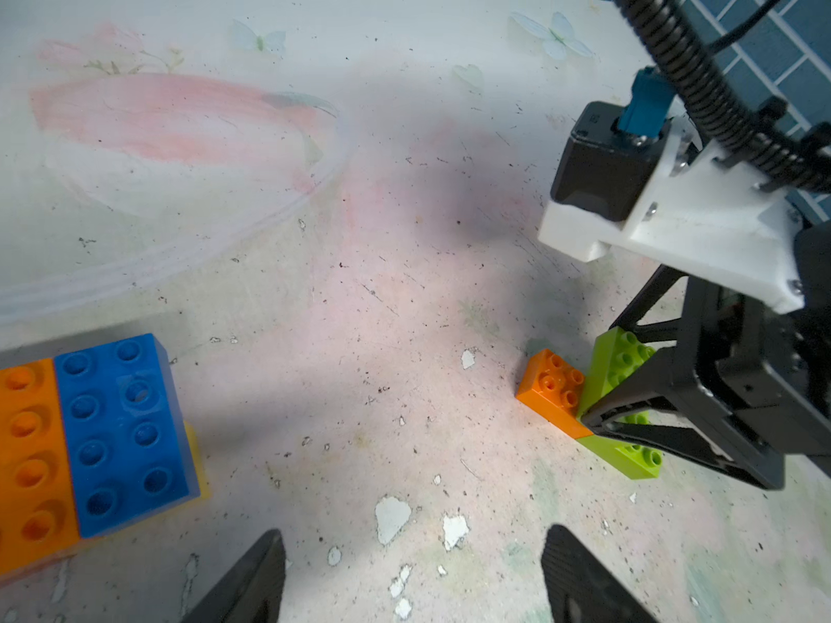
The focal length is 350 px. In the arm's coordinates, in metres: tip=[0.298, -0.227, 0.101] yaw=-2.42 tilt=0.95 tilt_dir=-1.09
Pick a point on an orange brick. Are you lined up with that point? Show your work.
Orange brick: at (5, 487)
Spot straight below the gripper: (356, 522)
Gap right in the picture: about -0.123 m
Gap up in the picture: about 0.012 m
Picture right, in the arm's axes = (cos(yaw), sin(yaw)) = (cos(-2.42), sin(-2.42)) = (-0.751, -0.661)
Picture up, in the arm's axes = (-sin(yaw), cos(yaw)) = (0.661, -0.751)
Move = gap right * picture right + gap up * picture up = -0.123 * (-0.751, -0.661) + 0.012 * (0.661, -0.751) = (0.100, 0.072) m
Goal = tip + move = (0.298, -0.227) + (0.100, 0.072) = (0.398, -0.155) m
Distance to move = sqrt(0.100^2 + 0.072^2) = 0.123 m
Lined up (within 0.02 m)? 0.123 >= 0.02, so no
